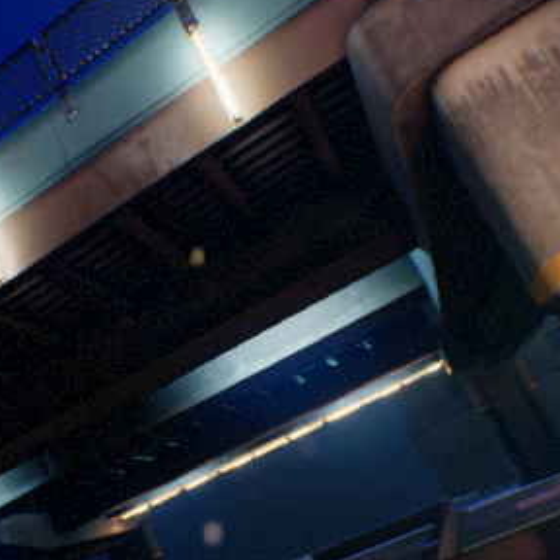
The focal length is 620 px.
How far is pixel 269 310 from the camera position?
13.9 meters

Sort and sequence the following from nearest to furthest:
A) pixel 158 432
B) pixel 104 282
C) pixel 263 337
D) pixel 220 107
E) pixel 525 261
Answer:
pixel 525 261, pixel 220 107, pixel 104 282, pixel 263 337, pixel 158 432

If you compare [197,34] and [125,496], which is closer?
[197,34]

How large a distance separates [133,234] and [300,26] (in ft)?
14.2

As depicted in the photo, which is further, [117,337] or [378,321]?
[378,321]

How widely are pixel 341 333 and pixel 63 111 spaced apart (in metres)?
10.4

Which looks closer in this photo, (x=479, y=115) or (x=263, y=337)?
(x=479, y=115)

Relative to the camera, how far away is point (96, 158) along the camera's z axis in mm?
10882

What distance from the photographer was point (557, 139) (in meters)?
8.16

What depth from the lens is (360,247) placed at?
13017 mm

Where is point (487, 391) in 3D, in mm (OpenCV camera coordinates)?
(11496, 6604, 36467)

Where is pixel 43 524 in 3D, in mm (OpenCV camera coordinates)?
(-12559, 12913, 30140)

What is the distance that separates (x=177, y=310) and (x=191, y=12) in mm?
5721

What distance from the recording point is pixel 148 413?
1897cm

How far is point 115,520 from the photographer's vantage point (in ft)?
122

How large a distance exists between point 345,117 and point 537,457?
1150 inches

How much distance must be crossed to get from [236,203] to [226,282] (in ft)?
6.85

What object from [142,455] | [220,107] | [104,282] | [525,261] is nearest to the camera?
[525,261]

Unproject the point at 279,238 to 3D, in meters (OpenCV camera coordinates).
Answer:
(-0.11, -0.78, 13.37)

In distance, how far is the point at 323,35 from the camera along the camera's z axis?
10.2 metres

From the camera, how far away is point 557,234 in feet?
25.9

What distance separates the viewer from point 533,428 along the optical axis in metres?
35.3

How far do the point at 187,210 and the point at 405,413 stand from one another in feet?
130
